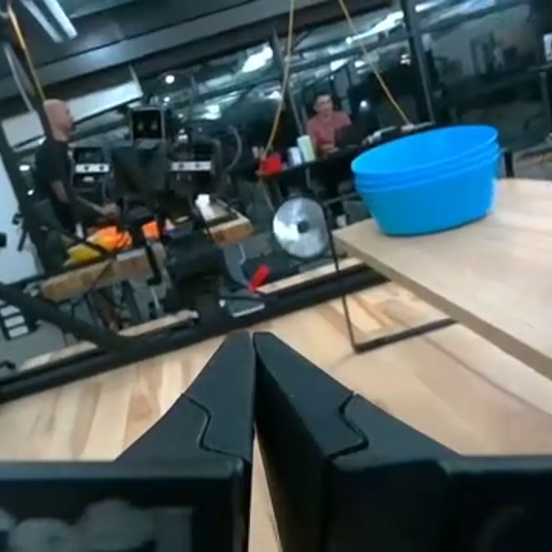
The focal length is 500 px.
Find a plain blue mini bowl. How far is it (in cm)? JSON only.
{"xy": [436, 204], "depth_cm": 39.4}
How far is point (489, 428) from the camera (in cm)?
38.7
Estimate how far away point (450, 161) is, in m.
0.383
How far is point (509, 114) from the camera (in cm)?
384.0
